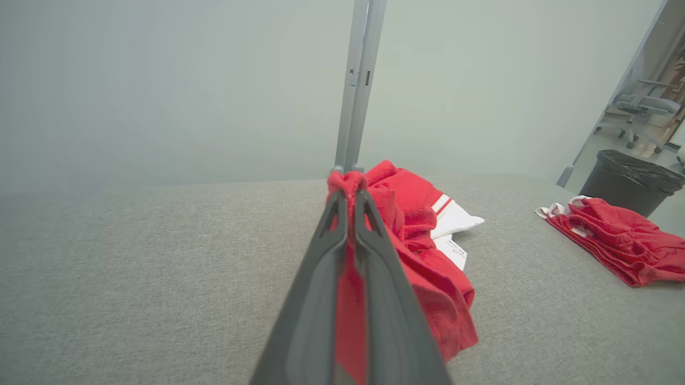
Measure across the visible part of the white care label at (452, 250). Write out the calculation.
Real span ~ 3.8 cm
Edge pixels: (439, 237), (464, 262)
Apparent span = sqrt((464 - 439)**2 + (262 - 237)**2) = 35 px
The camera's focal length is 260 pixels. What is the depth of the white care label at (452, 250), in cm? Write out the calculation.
Distance from the camera = focal length * real span / apparent span = 260 * 3.8 / 35 = 28.2 cm
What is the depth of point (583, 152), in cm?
106.1
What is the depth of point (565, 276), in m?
0.298
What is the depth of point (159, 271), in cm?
23.4
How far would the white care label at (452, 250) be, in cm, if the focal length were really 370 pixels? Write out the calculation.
Distance from the camera = focal length * real span / apparent span = 370 * 3.8 / 35 = 40.2 cm
